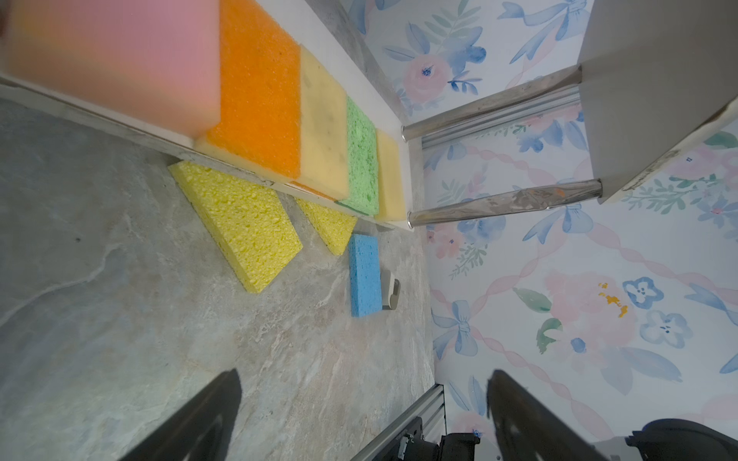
the bright yellow sponge seen at (334, 224) lateral position vs fingertips: 40 mm left
the mustard-yellow rectangular foam sponge seen at (393, 212) side-to-side offset from the fingertips: 42 mm right
distance from fingertips to the blue sponge seen at (362, 244): 329 mm
sensor-to-mustard-yellow rectangular foam sponge seen at (393, 212) distance: 360 mm
camera range to the bright yellow sponge seen at (334, 224): 356 mm
